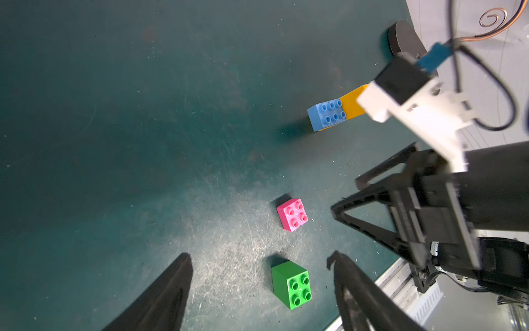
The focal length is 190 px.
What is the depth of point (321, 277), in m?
0.276
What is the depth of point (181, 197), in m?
0.206
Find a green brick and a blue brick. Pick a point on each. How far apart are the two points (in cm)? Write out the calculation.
Green brick: pixel (291, 280), depth ~ 21.3 cm
Blue brick: pixel (326, 113), depth ~ 25.0 cm
Difference in the image plane ~ 19.7 cm
Depth difference = 25.0 - 21.3 = 3.7 cm
Straight-line distance = sqrt(difference in the image plane**2 + depth difference**2) = sqrt(19.7**2 + 3.7**2) = 20.0 cm
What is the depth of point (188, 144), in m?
0.218
